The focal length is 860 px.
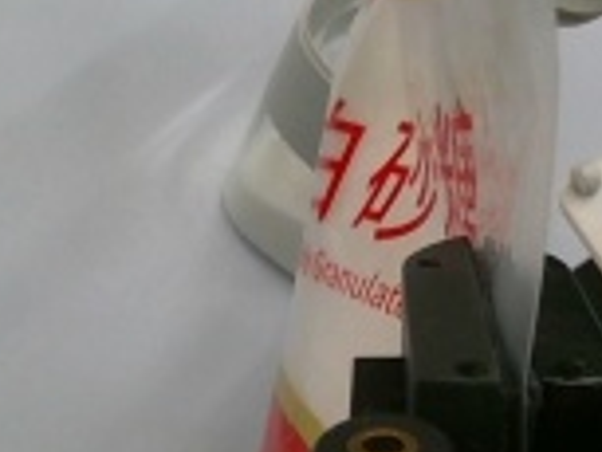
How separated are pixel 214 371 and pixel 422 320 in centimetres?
21.3

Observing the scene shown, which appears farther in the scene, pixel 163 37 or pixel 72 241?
pixel 163 37

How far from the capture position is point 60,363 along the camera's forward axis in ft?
0.932

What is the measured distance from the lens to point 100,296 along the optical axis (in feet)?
0.980

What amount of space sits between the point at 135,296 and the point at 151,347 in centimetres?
1.9

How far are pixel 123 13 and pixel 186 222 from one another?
3.68 inches

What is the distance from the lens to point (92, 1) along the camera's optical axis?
0.354 metres

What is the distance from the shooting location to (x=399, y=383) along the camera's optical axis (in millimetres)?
94

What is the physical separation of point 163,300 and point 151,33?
11.5 centimetres

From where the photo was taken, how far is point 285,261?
1.026ft

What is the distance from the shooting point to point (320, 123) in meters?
0.248

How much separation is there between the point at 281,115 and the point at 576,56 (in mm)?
222

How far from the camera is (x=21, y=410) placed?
0.274 metres

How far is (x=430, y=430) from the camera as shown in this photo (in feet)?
0.247

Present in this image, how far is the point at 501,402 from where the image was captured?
3.13 inches

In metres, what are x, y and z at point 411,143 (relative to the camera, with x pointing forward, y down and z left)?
(0.145, -0.014, -0.019)

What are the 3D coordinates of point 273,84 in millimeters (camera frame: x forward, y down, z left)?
(264, -42, 7)

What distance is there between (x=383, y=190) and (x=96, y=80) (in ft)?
0.701

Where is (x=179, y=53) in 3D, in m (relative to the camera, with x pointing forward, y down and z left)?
(0.355, -0.068, 0.047)
